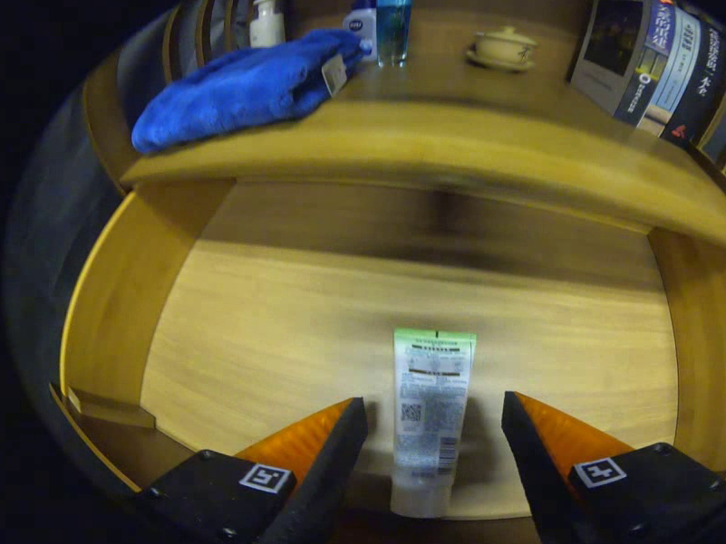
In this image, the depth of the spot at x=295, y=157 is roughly 14.9cm.
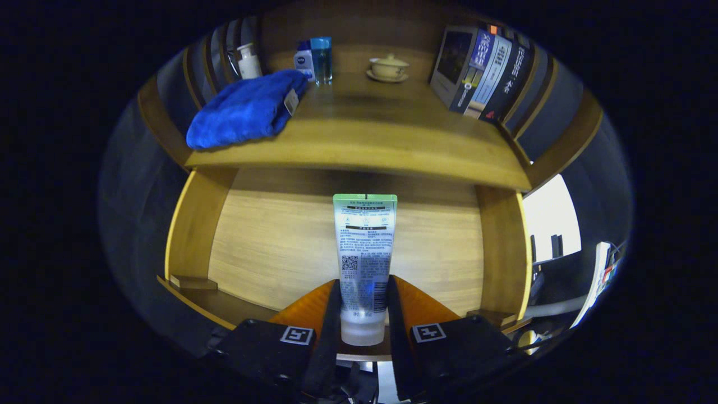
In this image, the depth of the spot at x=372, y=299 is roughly 11.7cm.
